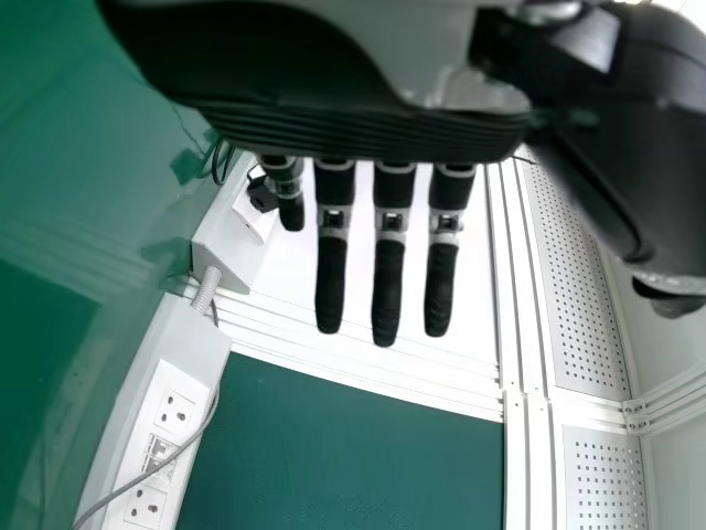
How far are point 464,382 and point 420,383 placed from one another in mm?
67

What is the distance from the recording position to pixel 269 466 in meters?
0.381

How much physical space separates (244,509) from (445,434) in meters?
0.242

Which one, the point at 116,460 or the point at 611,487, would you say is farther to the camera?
the point at 611,487

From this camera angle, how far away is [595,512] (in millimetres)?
476

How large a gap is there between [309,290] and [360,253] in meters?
0.118

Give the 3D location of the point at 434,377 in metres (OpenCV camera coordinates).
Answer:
(0.089, 0.153, 0.521)

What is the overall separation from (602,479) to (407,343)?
0.357 metres

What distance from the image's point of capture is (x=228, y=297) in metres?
0.489

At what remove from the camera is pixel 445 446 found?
0.465m

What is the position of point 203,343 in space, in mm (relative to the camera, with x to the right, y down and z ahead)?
(-155, 88, 401)

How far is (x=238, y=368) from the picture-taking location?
1.428ft

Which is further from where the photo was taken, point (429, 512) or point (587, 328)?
point (587, 328)

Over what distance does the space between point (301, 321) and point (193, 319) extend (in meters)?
0.141

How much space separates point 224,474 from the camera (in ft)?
1.176

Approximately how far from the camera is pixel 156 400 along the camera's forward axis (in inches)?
13.03

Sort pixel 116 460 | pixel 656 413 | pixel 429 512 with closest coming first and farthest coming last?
pixel 116 460 → pixel 429 512 → pixel 656 413

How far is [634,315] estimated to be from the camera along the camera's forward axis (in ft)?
2.354

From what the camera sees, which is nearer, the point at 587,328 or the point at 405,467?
the point at 405,467

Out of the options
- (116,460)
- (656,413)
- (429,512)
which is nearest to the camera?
(116,460)

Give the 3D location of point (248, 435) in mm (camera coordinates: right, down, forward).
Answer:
(-111, 178, 393)

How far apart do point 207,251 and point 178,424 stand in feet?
0.595

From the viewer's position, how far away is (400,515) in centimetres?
39.7
